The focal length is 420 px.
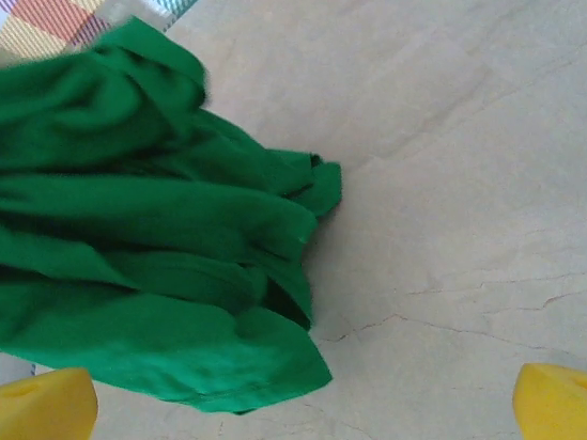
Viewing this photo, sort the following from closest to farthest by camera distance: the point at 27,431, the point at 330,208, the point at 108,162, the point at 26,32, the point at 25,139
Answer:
the point at 27,431
the point at 25,139
the point at 108,162
the point at 330,208
the point at 26,32

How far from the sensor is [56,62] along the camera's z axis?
207 mm

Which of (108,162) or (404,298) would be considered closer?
(108,162)

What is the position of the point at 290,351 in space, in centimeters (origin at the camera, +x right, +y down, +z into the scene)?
(-0.2, 7.0, 22.0)

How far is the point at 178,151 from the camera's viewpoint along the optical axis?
242 millimetres

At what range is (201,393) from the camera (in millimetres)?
222

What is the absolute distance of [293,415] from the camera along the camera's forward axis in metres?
0.32

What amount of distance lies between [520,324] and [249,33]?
1.322 ft

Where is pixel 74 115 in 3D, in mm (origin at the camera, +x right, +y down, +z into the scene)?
(-107, -51, 206)

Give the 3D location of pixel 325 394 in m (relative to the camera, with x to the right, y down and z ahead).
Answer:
(0.024, 0.128, 0.304)

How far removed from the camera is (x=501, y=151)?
0.837 feet

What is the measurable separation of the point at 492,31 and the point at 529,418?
264mm

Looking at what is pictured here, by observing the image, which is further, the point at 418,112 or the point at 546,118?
the point at 418,112

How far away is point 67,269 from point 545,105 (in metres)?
0.27

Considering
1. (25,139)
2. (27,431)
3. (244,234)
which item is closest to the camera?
(27,431)

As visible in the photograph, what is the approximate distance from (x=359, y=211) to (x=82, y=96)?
7.77 inches

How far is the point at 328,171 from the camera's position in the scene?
1.091 ft

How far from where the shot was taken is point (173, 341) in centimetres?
19.0

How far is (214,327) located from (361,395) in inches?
5.50

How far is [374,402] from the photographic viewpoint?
276 mm

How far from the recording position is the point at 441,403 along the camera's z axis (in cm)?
24.7

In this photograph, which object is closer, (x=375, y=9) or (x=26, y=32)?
(x=375, y=9)

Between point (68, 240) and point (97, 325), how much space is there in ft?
0.15
